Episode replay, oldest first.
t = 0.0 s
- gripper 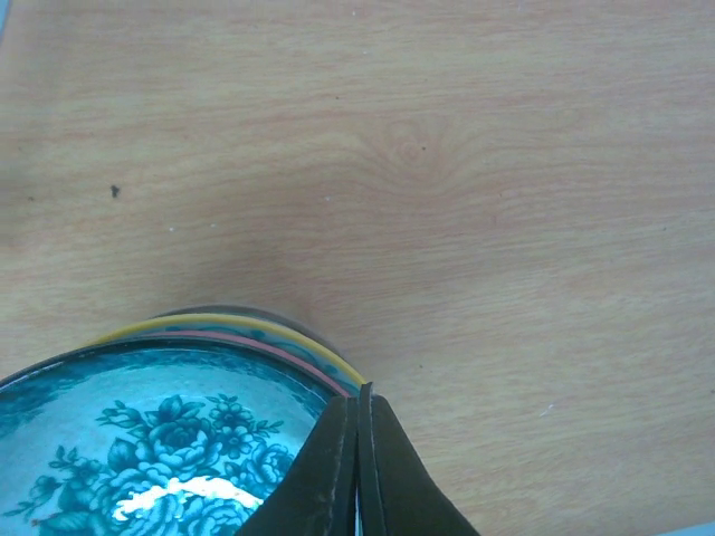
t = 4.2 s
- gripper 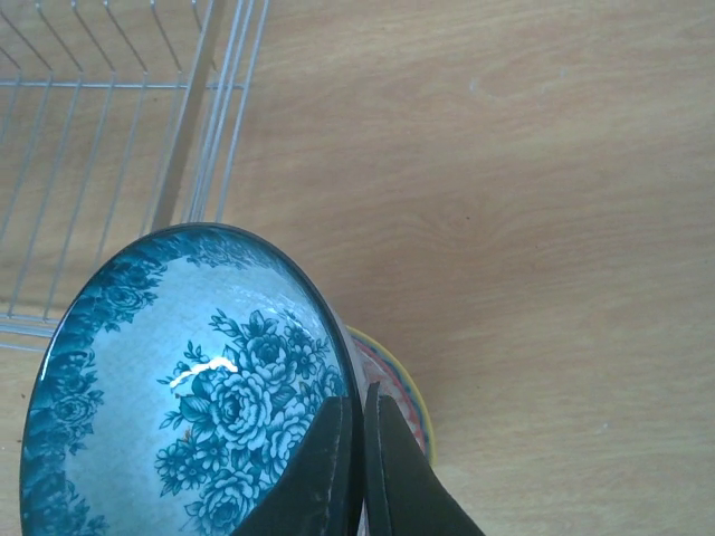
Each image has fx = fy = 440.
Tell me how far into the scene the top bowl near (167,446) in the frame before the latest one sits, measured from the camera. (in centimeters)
Roughly 12.3 centimetres.
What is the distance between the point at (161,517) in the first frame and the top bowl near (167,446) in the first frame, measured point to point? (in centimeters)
Roughly 2.4 centimetres.
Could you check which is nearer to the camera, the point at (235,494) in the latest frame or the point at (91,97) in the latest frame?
The point at (235,494) in the latest frame.
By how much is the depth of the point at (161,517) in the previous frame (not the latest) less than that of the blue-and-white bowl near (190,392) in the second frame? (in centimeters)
2.9 centimetres.
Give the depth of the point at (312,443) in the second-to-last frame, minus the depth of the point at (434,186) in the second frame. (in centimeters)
-24.8 centimetres.
